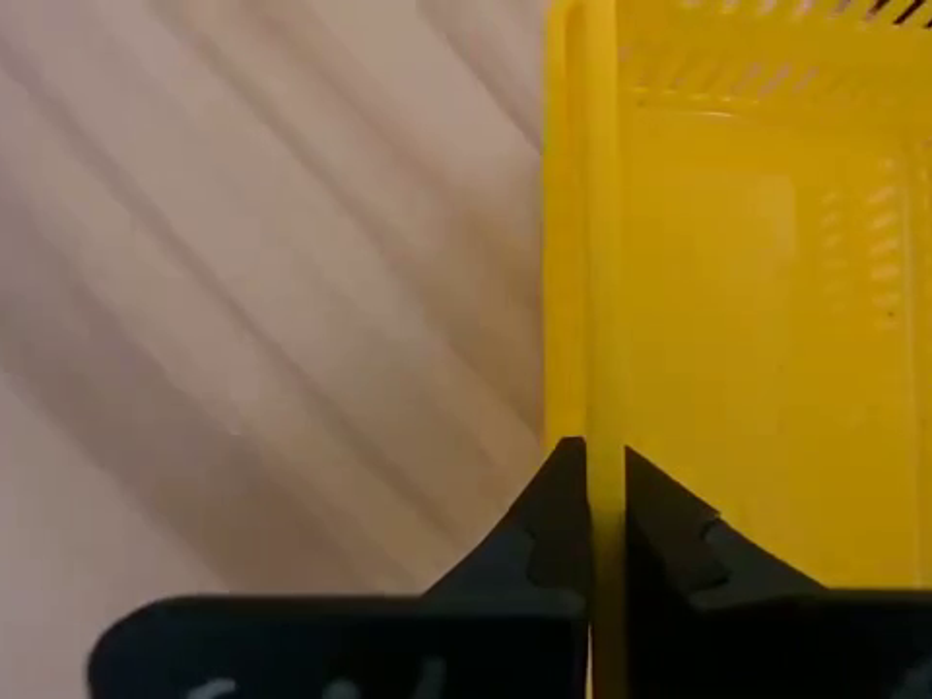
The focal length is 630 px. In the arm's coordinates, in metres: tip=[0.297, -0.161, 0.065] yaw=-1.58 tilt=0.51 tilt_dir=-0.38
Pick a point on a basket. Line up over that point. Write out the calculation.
Basket: at (853, 175)
Where the gripper would land: (529, 448)
Gap right in the image ≈ 0.091 m
Gap up in the image ≈ 0.078 m
Image right, in the arm's axes = (cos(yaw), sin(yaw)) = (cos(-1.58), sin(-1.58)) = (-0.009, -1.000)
Image up, in the arm's axes = (-sin(yaw), cos(yaw)) = (1.000, -0.009)
Move = gap right × image right + gap up × image up = 0.091 × (-0.009, -1.000) + 0.078 × (1.000, -0.009) = (0.077, -0.092) m
Target = tip + move = (0.297, -0.161) + (0.077, -0.092) = (0.374, -0.253) m
Length of the move = √(0.077² + (-0.092)²) = 0.120 m
Lined up before moving (within 0.02 m)? 0.120 ≥ 0.02, so no
